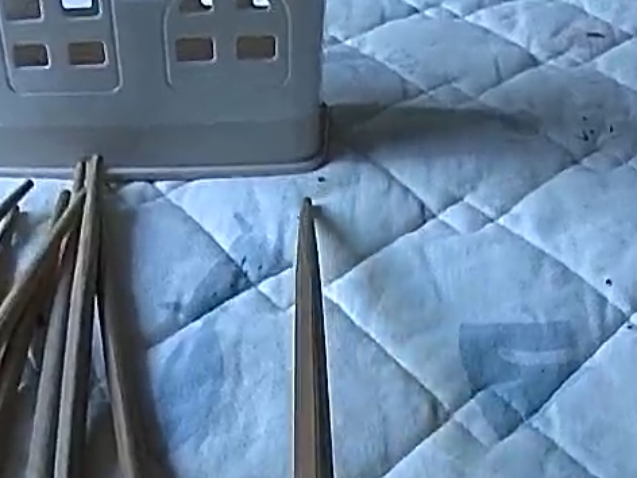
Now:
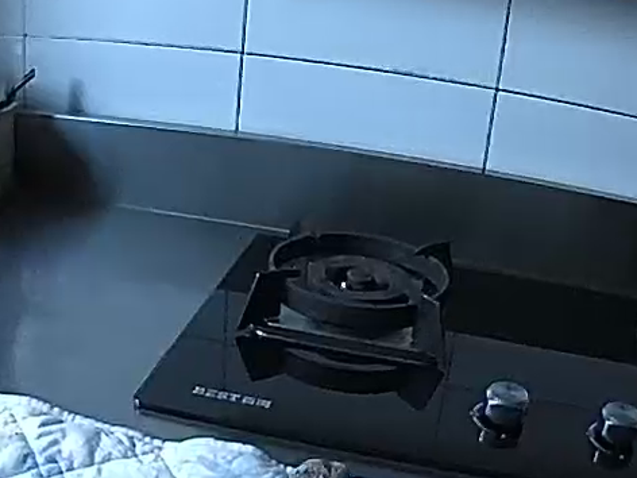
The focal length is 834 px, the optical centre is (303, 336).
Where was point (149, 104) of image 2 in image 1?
out of view
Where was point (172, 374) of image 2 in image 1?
out of view
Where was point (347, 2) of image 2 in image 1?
out of view
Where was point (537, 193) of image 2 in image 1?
out of view
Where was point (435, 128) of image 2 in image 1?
out of view
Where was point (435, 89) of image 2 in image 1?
out of view
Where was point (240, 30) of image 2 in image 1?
out of view
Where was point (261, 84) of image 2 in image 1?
out of view
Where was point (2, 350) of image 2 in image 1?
out of view
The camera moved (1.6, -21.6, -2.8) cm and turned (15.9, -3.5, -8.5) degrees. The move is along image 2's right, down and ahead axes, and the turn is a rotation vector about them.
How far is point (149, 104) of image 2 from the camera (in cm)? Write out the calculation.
Same point in image 1: out of view, so can't triangulate
Depth ≈ 108.3 cm
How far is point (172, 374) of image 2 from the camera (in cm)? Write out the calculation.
Same point in image 1: out of view, so can't triangulate
Depth ≈ 75.0 cm
